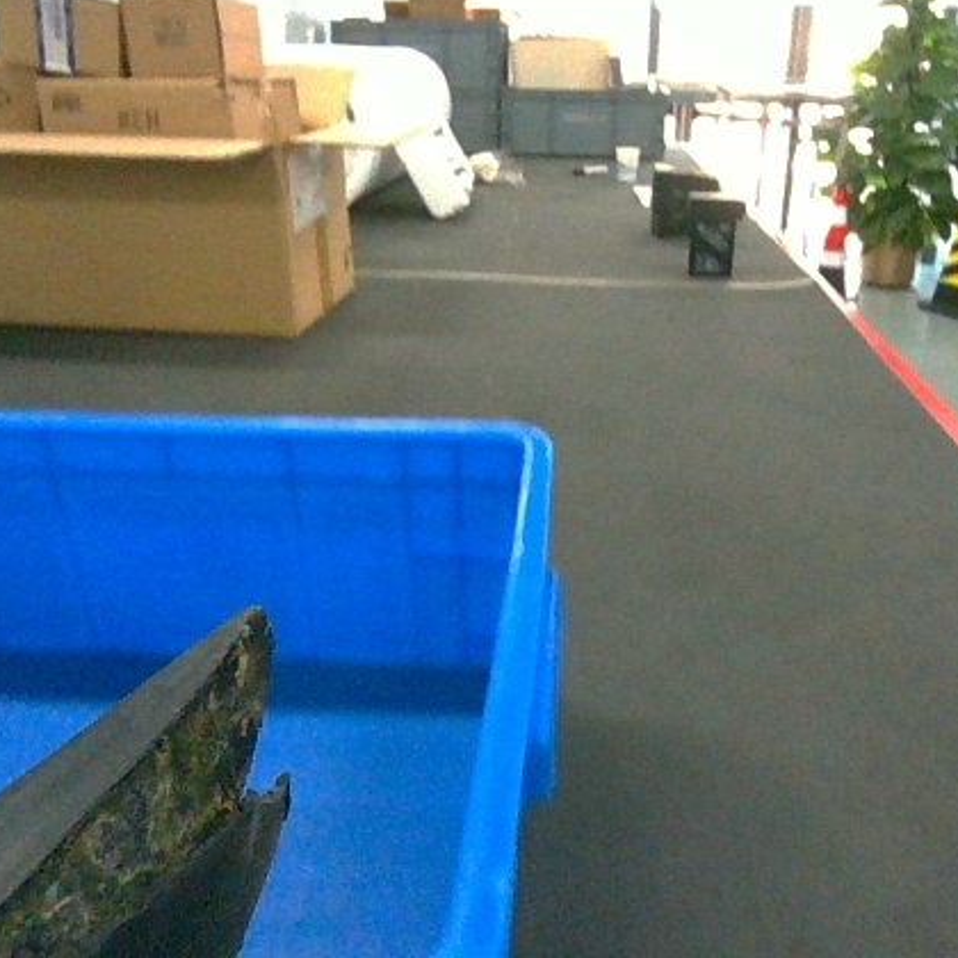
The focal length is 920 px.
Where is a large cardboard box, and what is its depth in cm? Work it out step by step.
Location: (179, 33)
Edges: (126, 36), (261, 36)
Span in pixels = 261 - 126 = 135 px
Actual span ≈ 16.4 cm
Distance = focal length * actual span / span in pixels = 920 * 16.4 / 135 = 111.8 cm
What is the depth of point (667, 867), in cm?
43.5
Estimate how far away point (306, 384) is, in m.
1.03
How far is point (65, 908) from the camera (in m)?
0.07
